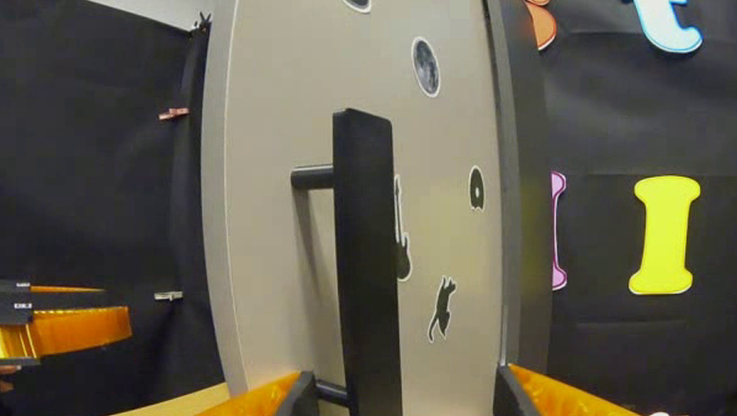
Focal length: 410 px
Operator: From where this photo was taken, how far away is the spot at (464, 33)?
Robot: approximately 32 centimetres
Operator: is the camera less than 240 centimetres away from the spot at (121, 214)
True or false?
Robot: true
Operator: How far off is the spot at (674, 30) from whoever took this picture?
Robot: approximately 62 centimetres
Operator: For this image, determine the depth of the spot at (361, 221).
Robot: approximately 13 centimetres
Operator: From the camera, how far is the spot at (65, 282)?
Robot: approximately 99 centimetres
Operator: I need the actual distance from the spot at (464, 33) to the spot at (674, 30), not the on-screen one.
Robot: approximately 74 centimetres
